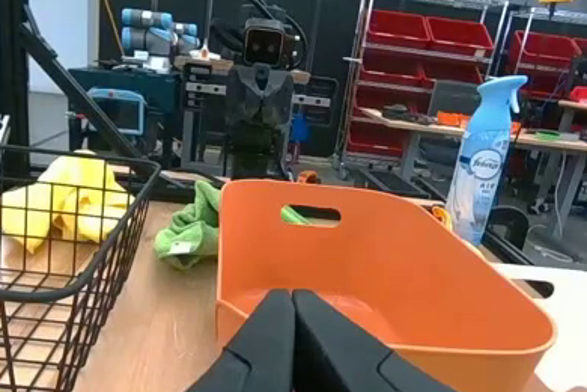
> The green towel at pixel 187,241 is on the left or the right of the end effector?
left
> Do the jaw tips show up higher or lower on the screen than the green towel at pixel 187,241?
lower
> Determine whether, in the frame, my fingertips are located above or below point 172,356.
above
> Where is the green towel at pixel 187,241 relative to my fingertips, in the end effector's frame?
2.8 inches to the left, then 5.3 inches down, then 14.2 inches forward
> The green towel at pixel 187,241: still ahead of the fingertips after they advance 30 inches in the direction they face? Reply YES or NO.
NO
